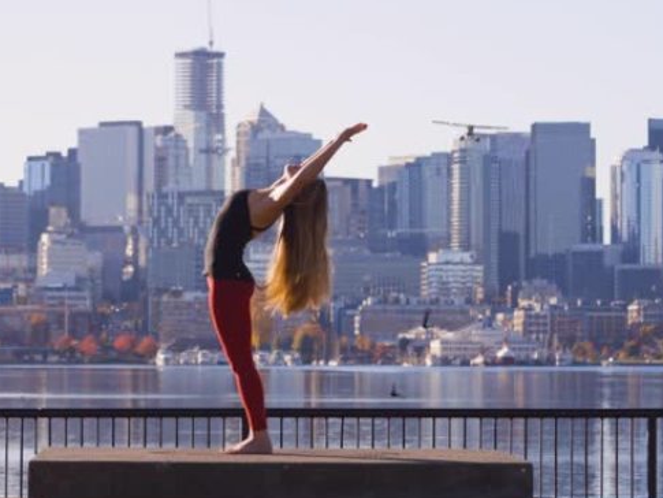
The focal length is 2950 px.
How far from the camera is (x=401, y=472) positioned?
48.5 ft

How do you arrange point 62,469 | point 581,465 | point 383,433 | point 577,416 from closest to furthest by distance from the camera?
point 62,469 < point 577,416 < point 581,465 < point 383,433

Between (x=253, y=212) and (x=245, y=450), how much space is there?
1.26 metres

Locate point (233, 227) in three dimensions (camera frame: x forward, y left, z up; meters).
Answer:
(15.44, 0.51, 0.11)

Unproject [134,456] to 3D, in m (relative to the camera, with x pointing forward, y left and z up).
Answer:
(15.07, 1.01, -1.06)

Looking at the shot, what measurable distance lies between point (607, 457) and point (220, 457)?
55341 mm

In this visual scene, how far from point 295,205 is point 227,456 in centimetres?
138

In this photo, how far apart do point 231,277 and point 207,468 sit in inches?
46.9

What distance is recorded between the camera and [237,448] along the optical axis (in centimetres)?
1559

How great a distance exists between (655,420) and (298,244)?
6.31 meters

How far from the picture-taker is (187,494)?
14644mm

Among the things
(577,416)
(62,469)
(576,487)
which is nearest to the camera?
(62,469)

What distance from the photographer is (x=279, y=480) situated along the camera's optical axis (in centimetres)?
1468

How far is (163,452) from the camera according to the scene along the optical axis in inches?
606

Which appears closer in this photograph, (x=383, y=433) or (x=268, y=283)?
(x=268, y=283)

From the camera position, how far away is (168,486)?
48.1 feet

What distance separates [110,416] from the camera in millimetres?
21051

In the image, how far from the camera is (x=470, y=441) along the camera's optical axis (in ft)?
249

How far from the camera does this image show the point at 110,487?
577 inches

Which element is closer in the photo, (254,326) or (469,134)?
(254,326)

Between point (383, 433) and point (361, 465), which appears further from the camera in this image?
point (383, 433)

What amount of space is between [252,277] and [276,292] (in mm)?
523

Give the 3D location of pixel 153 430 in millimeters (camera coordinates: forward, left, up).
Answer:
(79794, 4806, -4899)
